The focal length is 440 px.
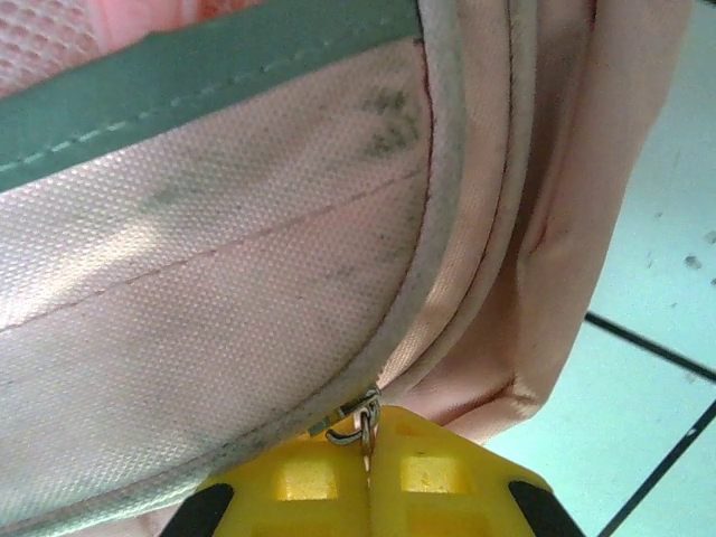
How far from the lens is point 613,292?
0.154 m

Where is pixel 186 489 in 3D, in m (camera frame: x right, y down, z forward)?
(-0.029, 0.036, 0.074)

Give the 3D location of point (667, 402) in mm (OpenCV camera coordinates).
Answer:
(114, 47, 160)

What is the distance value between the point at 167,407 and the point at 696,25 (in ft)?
0.554

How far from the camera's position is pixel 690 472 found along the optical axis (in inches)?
6.53

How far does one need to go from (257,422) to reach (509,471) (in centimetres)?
4.0

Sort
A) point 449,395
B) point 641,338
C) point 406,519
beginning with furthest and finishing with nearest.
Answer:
1. point 641,338
2. point 449,395
3. point 406,519

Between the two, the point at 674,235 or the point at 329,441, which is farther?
the point at 674,235

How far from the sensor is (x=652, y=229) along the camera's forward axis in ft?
0.478

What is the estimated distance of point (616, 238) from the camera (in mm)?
148

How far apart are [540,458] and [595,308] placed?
0.066 metres

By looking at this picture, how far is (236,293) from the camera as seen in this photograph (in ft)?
0.238

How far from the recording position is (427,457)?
7.1 centimetres

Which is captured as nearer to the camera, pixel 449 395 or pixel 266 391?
pixel 266 391

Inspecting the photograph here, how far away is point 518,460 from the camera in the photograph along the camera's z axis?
0.179 meters

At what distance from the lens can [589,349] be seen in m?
0.161

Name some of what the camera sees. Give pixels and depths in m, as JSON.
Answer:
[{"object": "backpack", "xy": [201, 302], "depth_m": 0.072}]
